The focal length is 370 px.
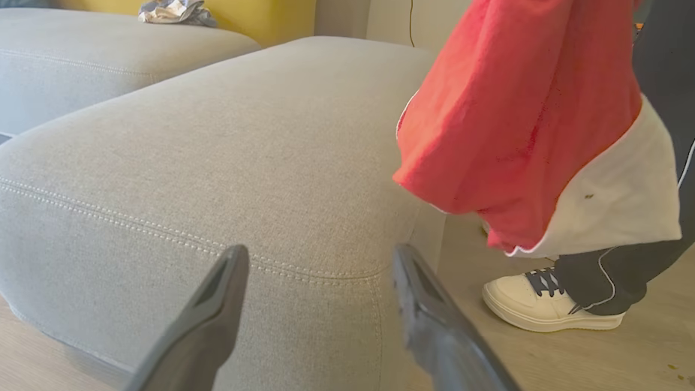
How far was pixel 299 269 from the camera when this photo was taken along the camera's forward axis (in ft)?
1.039

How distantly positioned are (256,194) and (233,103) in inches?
9.15

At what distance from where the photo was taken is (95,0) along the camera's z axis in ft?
4.090

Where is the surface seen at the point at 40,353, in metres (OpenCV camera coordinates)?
(-0.502, 0.258, 0.556)

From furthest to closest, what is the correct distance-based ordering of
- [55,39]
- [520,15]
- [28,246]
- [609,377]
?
1. [55,39]
2. [609,377]
3. [28,246]
4. [520,15]

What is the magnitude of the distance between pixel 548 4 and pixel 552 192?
0.124 m

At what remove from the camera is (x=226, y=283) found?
0.282ft

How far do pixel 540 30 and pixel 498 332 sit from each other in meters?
0.660

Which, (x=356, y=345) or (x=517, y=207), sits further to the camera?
(x=356, y=345)

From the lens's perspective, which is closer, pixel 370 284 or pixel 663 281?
pixel 370 284

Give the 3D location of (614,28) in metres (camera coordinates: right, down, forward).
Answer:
(0.154, -0.096, 0.218)

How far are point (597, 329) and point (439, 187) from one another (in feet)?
2.367

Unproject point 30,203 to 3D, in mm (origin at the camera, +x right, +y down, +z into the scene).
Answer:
(-335, 7, 367)

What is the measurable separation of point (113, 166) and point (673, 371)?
3.231 feet

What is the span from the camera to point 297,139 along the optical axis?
457mm

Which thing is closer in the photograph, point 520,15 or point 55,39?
point 520,15

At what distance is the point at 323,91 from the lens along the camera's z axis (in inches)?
24.60

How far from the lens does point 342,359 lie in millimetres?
324

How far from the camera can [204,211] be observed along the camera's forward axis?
344mm

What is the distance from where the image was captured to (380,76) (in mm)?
756

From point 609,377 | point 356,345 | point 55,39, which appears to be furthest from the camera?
point 55,39

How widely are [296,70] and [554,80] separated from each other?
0.579 meters

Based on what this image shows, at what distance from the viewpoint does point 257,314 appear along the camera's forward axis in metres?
0.318
